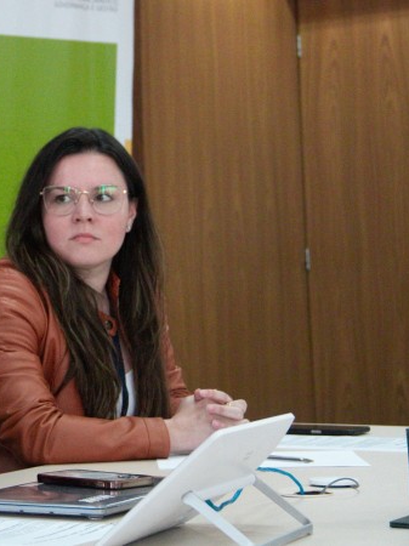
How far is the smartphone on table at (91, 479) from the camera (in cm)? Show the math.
Edge pixels: (37, 474), (155, 484)
Actual size ≈ 14.1 cm
Size in the image = sqrt((155 - 37)^2 + (484 - 474)^2) = 118 px
Focal length ≈ 2560 px
Depth = focal length * actual size / size in the image = 2560 * 14.1 / 118 = 305.9 cm
